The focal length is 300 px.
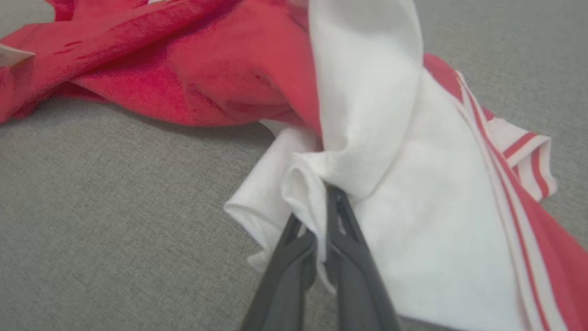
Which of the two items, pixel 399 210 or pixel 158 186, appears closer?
pixel 399 210

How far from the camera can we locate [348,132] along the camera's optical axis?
0.291ft

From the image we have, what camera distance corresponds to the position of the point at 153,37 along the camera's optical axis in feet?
0.55

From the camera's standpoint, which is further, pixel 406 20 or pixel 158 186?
pixel 158 186

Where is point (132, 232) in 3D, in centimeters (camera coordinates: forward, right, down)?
(16.0, -8.2, 3.4)

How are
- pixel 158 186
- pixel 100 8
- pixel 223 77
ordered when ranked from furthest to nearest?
pixel 100 8 > pixel 158 186 > pixel 223 77

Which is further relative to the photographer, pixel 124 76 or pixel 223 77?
pixel 124 76

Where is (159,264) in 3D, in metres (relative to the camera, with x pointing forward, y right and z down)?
(0.149, -0.064, 0.047)

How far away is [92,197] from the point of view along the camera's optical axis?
0.18 meters

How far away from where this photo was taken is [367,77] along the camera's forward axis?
92mm

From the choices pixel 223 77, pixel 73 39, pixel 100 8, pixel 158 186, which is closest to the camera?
pixel 223 77

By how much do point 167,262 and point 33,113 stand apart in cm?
16.8

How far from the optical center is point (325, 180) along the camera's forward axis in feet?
0.30

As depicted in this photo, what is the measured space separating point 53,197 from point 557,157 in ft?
0.89

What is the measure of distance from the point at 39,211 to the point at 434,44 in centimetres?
26.1

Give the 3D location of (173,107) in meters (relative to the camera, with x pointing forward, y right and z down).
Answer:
(0.166, -0.064, -0.031)

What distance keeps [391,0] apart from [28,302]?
0.694 ft

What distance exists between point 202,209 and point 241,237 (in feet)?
0.09

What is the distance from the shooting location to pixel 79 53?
0.18 meters

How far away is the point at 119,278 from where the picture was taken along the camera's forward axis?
15.0cm

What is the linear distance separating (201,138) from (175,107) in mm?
22

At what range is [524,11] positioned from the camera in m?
0.21

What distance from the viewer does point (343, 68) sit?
3.71 inches
